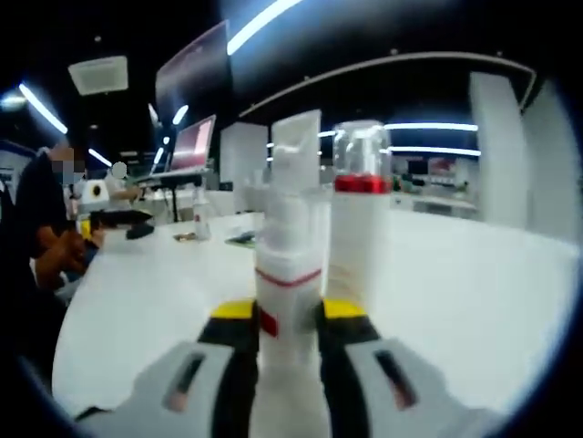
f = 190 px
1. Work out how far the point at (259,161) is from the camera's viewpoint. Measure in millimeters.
Estimated at 4944 millimeters.
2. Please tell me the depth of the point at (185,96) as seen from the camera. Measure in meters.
It's about 0.676 meters away.
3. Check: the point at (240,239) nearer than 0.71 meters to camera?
yep
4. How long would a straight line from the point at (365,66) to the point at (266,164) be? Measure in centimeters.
It comes to 363.4 centimeters.
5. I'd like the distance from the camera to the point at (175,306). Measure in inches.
I'd say 6.6 inches.
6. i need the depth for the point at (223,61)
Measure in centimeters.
That's 53.5 centimeters.
